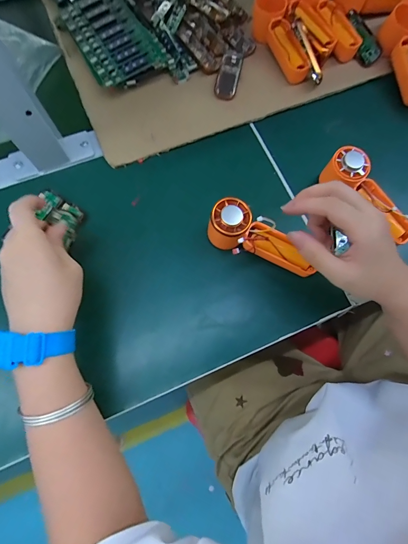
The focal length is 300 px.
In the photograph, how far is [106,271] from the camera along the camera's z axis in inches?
15.27

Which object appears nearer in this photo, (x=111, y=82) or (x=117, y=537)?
(x=117, y=537)

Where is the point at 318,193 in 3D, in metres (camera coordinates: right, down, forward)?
(0.099, -0.067, 0.256)

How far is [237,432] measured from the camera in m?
0.426

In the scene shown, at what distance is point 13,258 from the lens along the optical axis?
251 millimetres

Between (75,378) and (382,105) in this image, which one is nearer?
(75,378)

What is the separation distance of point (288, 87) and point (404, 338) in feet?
1.171

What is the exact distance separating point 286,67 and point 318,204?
26.4cm

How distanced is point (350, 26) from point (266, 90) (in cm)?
15.6

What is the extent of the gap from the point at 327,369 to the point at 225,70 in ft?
1.551

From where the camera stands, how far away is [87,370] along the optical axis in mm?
346

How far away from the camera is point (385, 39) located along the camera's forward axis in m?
0.412

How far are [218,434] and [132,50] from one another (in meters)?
0.534

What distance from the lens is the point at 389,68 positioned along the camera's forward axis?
42.7cm

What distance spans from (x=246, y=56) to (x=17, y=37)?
0.312 m

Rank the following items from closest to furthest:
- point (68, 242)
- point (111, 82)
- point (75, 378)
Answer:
1. point (75, 378)
2. point (68, 242)
3. point (111, 82)

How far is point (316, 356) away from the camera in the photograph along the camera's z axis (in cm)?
56.7

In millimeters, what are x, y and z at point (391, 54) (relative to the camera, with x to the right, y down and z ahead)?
(271, -314, 426)

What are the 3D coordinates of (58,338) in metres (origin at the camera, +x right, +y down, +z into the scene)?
(-0.117, 0.054, 0.253)

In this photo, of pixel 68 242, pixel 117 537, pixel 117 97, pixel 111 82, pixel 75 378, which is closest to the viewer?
pixel 117 537

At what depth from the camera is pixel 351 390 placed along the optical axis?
338 millimetres

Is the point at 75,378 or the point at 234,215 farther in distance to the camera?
the point at 234,215

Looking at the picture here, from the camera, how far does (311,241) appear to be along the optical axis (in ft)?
0.859
